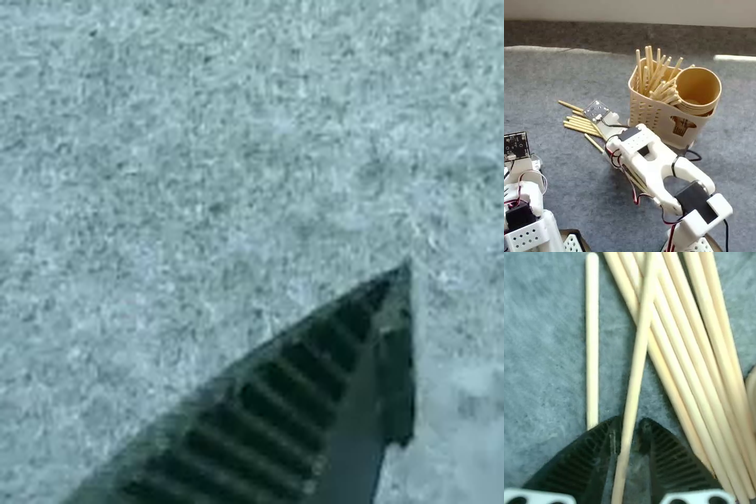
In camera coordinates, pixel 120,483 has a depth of 10 cm.
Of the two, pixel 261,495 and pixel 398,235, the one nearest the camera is pixel 261,495.
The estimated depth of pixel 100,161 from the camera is 20 cm.
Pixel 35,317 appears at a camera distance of 19 cm.
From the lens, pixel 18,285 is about 20 cm away.
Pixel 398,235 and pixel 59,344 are 6 cm apart.
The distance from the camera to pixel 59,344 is 19 cm.
